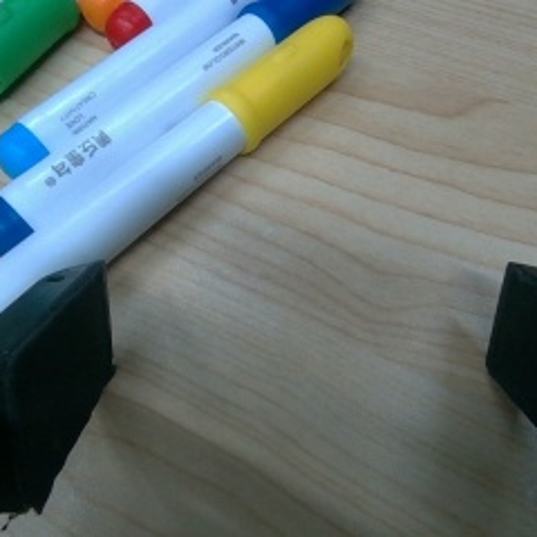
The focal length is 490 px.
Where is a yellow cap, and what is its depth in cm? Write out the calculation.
Pixel: (271, 90)
Edge pixels: (270, 53), (306, 101)
Size in pixels = √((306 − 270)² + (101 − 53)²) = 60 px
Actual size ≈ 1.5 cm
Depth = focal length × actual size ÷ size in pixels = 490 × 1.5 ÷ 60 = 12.2 cm
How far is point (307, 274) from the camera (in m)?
0.112
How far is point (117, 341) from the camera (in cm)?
10.6
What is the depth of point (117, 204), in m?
0.107
